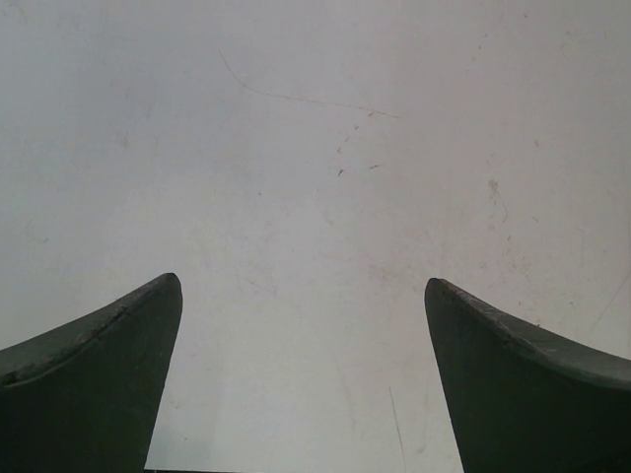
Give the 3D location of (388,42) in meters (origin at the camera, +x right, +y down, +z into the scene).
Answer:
(0.067, -0.178, 0.390)

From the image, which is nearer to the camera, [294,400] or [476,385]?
[476,385]

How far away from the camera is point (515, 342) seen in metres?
0.09

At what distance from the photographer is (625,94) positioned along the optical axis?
464 mm

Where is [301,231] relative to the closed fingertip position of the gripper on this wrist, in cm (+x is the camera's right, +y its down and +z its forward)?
(-0.6, -2.3, 20.1)

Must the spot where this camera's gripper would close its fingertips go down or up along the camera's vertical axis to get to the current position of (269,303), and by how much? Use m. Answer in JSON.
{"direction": "down", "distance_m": 0.035}

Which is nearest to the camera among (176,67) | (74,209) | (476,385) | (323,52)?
(476,385)

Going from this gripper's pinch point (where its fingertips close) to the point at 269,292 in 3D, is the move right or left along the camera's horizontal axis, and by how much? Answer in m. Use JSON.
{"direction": "left", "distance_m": 0.031}

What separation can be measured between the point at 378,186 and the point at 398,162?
31 millimetres

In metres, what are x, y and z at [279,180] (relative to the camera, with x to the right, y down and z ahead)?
(-0.030, -0.046, 0.349)

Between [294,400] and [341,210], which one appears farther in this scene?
[341,210]

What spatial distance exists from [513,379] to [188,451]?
29.2 centimetres

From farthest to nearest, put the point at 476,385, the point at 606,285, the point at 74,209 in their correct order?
1. the point at 606,285
2. the point at 74,209
3. the point at 476,385

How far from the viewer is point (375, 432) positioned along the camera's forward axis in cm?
35.1

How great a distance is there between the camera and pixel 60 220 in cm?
30.2

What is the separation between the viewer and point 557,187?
42.7 centimetres

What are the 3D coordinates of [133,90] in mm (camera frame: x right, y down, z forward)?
(-141, -114, 324)

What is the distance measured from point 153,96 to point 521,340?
1.054ft

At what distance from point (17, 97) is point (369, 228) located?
28.7 centimetres

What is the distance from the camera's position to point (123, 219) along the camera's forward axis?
1.029 feet

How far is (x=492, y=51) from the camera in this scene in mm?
421

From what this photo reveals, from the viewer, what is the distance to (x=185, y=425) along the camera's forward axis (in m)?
0.31

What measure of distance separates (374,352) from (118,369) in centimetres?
28.3

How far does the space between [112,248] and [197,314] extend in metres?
0.08

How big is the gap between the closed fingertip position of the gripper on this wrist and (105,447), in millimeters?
76

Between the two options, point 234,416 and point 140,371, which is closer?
point 140,371

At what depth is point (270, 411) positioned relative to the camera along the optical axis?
1.083ft
